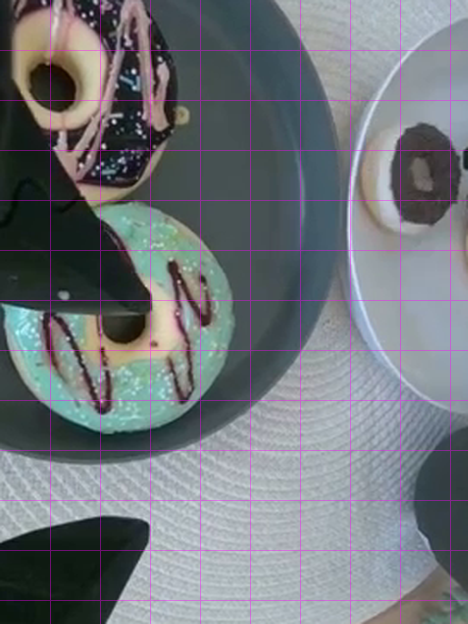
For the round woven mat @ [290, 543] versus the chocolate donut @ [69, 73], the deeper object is the round woven mat.
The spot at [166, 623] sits 24.3 cm from the camera.
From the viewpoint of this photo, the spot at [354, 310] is 26.2 cm away.
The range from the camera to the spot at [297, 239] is 25.2 cm.
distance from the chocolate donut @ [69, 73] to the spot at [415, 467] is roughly 25.5 cm
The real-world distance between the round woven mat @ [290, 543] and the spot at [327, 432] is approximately 5.8 cm.
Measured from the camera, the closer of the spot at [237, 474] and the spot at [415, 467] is the spot at [237, 474].
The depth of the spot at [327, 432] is 27.8 cm.
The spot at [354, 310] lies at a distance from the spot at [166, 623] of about 16.8 cm.
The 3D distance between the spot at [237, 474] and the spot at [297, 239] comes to 11.0 cm.
